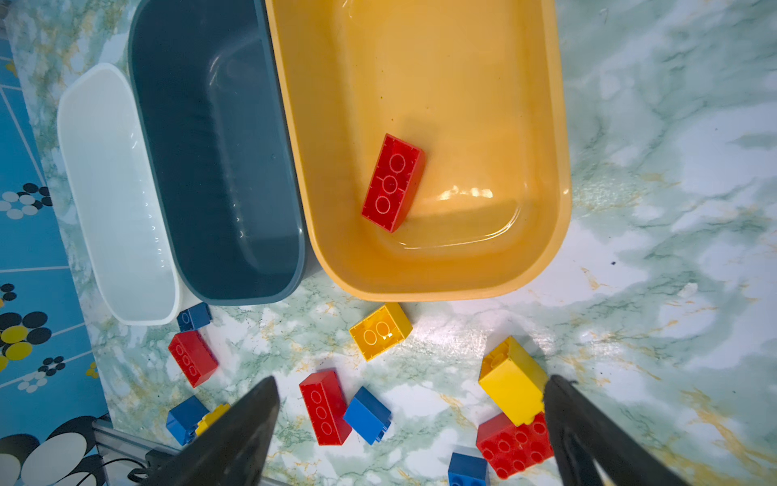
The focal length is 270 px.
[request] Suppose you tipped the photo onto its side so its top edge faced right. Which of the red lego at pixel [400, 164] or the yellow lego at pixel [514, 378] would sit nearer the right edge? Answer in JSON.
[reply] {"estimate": "the red lego"}
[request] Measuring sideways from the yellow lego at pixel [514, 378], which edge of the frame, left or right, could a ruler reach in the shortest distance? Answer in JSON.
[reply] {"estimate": "right"}
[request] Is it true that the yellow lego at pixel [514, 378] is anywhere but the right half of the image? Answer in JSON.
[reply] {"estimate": "no"}
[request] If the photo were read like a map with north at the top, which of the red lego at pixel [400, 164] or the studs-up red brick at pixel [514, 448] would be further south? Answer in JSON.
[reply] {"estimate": "the studs-up red brick"}
